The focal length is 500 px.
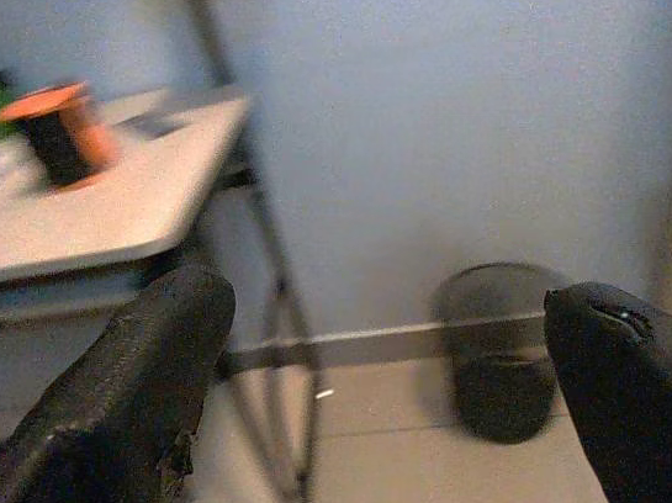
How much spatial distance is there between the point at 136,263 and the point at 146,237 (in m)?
0.027

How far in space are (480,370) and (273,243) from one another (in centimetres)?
42.6

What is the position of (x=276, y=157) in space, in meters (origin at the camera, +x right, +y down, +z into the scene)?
(-0.103, -0.163, 0.879)

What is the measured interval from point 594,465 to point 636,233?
99.4cm

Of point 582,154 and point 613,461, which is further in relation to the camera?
point 582,154

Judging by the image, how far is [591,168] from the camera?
858 millimetres

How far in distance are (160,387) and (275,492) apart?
921mm

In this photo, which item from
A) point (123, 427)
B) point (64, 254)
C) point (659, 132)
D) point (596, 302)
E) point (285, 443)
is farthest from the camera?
point (285, 443)

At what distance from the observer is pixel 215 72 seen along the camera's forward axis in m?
0.794

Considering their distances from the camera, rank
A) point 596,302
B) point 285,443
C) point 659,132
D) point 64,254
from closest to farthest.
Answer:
point 596,302, point 64,254, point 659,132, point 285,443

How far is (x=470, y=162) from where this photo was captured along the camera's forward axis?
86.3cm

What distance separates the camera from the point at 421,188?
0.895 meters

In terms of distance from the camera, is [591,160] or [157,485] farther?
[591,160]

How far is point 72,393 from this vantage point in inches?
2.41

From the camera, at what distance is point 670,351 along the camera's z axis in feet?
0.222

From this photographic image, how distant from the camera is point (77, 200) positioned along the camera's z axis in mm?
532

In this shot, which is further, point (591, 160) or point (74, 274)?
point (591, 160)

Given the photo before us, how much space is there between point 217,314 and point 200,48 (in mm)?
780

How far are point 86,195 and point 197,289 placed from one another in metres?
0.514

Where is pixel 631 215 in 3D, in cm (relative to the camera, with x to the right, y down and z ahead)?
(54.1, -6.6, 90.3)

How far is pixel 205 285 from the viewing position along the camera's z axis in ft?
0.297

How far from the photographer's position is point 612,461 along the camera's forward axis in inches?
2.99

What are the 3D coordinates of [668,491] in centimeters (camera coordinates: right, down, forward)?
(4.4, 3.1, 6.4)
